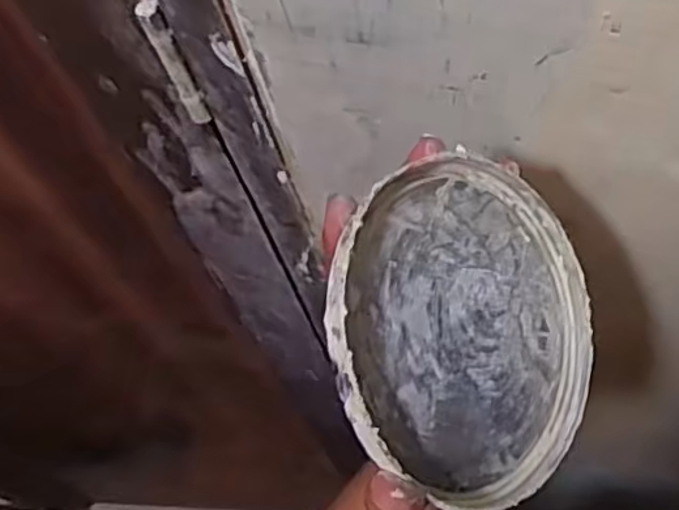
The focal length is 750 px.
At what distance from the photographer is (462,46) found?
1.268 ft

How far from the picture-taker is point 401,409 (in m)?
0.303

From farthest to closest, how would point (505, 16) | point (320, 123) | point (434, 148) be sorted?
point (320, 123) > point (505, 16) > point (434, 148)

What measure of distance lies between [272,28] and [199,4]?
36 millimetres

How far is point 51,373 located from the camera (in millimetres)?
2019

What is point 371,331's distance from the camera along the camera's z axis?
0.985ft

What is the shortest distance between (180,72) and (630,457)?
940 mm

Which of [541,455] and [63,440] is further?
[63,440]

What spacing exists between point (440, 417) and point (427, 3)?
0.197 m

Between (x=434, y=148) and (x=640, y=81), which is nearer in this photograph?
(x=434, y=148)

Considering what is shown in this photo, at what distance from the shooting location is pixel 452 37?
1.254 feet

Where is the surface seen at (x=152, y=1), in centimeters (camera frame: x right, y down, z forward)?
(-8.9, -12.5, 40.4)

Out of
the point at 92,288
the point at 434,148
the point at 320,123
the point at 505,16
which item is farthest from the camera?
the point at 92,288

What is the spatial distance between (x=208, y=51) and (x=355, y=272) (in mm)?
185

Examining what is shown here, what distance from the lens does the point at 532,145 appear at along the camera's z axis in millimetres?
433

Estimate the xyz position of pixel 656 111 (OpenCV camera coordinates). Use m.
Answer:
(0.172, -0.079, 0.389)

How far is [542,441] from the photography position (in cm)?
34.8

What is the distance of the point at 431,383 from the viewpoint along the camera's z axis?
0.314 m

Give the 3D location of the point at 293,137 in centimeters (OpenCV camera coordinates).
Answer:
(-2.6, -7.0, 47.2)

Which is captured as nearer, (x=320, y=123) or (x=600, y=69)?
(x=600, y=69)

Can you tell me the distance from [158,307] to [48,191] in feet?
1.327

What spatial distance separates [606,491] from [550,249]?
935 millimetres

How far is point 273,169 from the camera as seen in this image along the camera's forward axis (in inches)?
19.87
